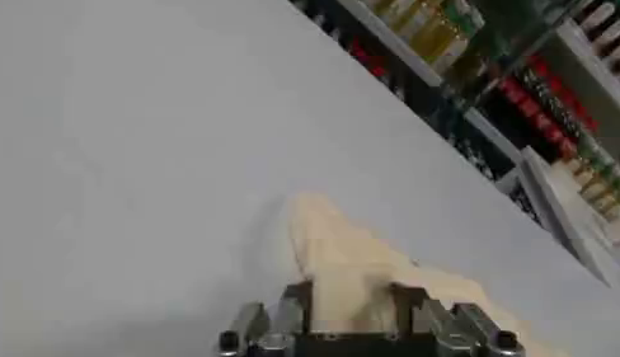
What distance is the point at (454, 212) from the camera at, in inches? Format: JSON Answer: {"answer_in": 18.0}
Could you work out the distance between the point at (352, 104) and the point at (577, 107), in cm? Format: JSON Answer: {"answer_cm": 127.8}
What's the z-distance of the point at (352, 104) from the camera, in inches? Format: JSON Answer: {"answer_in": 18.0}
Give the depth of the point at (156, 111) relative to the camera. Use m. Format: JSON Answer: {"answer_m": 0.245}
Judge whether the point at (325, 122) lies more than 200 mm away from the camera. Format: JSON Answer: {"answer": true}
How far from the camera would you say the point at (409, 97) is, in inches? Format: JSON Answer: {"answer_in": 58.0}
